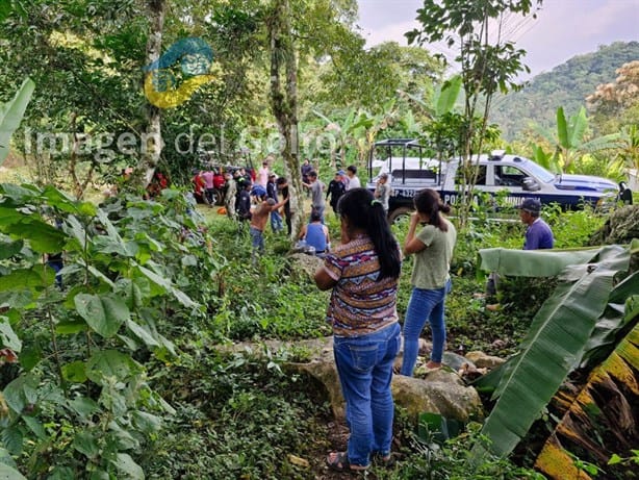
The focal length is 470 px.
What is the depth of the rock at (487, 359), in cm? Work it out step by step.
Endpoints: (466, 353), (501, 364)
Actual size ≈ 33.2 cm
Apparent size = sqrt((501 - 466)^2 + (364 - 353)^2) = 37 px
Depth = focal length * actual size / apparent size = 470 * 33.2 / 37 = 421.7 cm
